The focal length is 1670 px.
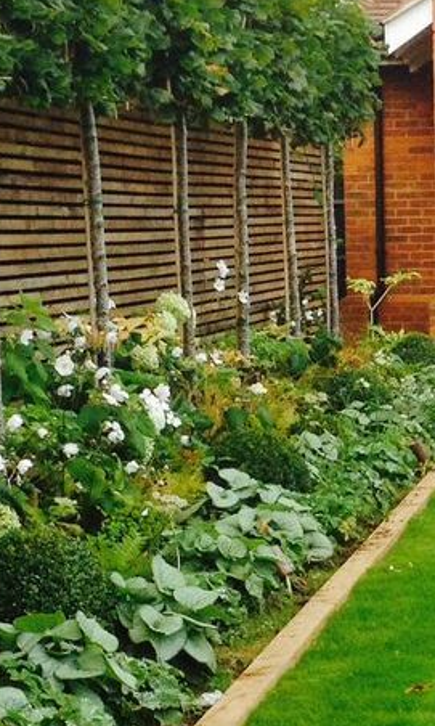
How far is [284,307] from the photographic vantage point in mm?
15709

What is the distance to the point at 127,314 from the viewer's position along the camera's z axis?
1106 cm

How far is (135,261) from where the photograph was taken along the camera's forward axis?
11.3 m

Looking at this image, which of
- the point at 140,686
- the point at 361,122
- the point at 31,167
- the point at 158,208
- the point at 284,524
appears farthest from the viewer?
the point at 361,122

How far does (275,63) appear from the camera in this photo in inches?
497

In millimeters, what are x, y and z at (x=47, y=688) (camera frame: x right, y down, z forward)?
(-522, 998, 5129)

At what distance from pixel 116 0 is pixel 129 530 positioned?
2.71 meters

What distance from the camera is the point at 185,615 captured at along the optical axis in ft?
20.1

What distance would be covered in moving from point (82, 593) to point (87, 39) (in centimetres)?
329

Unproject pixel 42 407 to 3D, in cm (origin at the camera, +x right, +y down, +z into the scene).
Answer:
(-80, 20, 761)

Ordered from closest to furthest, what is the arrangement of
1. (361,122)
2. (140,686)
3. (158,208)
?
(140,686) → (158,208) → (361,122)

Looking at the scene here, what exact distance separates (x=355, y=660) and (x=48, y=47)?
11.0 feet

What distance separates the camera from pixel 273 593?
7.24 meters

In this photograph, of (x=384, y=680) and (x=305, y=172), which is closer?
(x=384, y=680)

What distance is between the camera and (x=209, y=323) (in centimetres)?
1302

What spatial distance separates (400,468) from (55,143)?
281 centimetres

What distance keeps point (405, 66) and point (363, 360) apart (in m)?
6.45

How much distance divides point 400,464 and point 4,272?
273 centimetres

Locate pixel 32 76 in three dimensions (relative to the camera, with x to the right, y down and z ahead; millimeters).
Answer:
(-868, -1348, 7843)

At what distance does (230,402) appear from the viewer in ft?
32.9

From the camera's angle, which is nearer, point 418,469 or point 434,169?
point 418,469

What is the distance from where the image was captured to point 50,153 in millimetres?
9697

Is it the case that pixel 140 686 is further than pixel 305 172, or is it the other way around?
pixel 305 172
